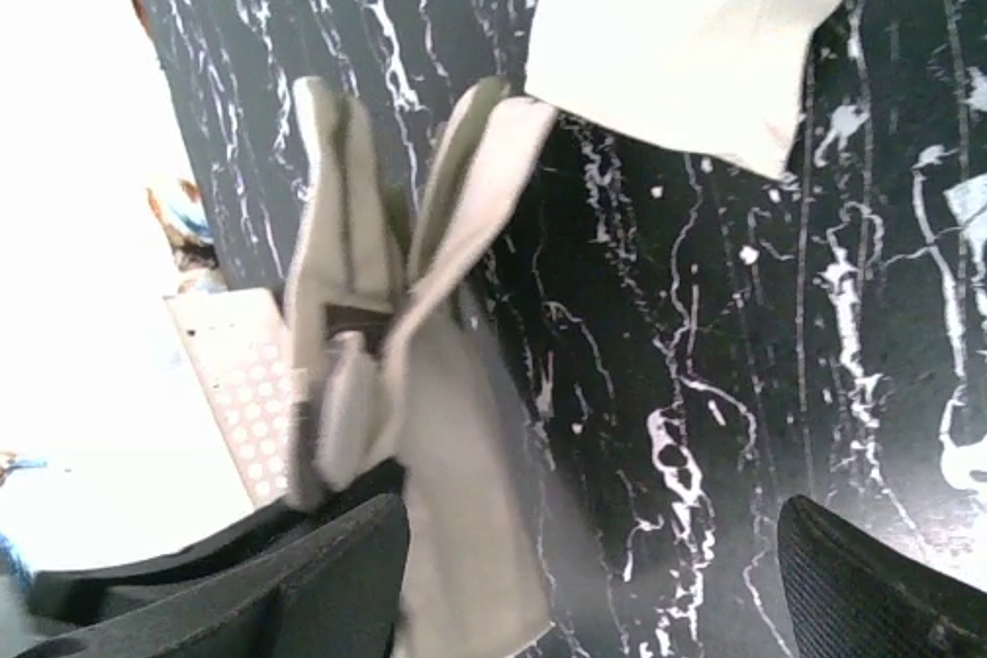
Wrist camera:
Prompt: Is the robot's tool lined up with the cloth located at column 668, row 36, allowing 1 centimeter of error? Reply YES or NO.
Response: NO

Prompt: What's the range from the camera to the cloth located at column 668, row 36? Answer in centimeters.
Response: 25.8

